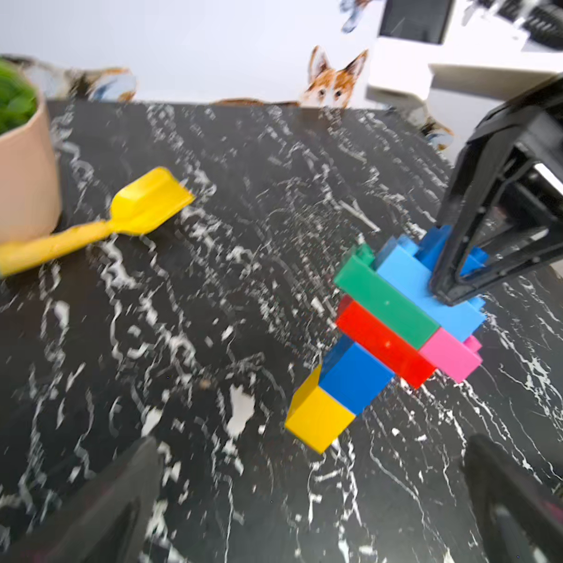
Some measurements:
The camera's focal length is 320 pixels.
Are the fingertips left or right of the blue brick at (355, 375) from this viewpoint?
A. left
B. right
A. left
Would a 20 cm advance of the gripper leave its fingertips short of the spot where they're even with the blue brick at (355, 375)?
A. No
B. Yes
A. No
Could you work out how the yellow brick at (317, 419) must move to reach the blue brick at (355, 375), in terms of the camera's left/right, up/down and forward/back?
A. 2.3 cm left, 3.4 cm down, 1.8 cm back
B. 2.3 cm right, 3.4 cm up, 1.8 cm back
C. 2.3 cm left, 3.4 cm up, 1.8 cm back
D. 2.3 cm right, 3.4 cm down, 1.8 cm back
B. 2.3 cm right, 3.4 cm up, 1.8 cm back
